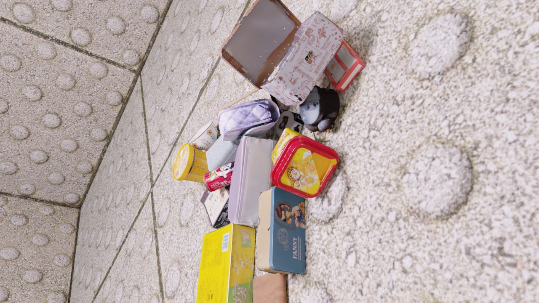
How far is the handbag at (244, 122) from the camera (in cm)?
93.8
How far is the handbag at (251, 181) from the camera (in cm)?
91.3
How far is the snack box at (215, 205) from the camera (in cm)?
108.8
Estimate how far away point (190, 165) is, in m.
1.167
